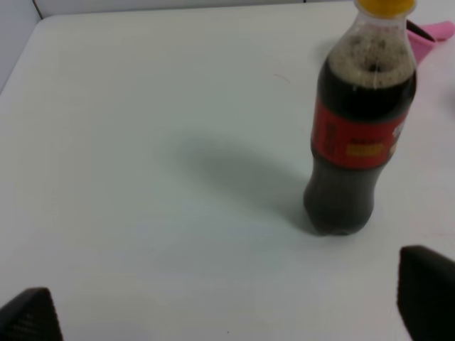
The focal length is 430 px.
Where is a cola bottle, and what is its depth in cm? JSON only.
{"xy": [362, 121], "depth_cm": 27.2}
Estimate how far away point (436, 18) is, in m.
0.612
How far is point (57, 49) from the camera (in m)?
0.605
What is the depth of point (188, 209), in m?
0.415
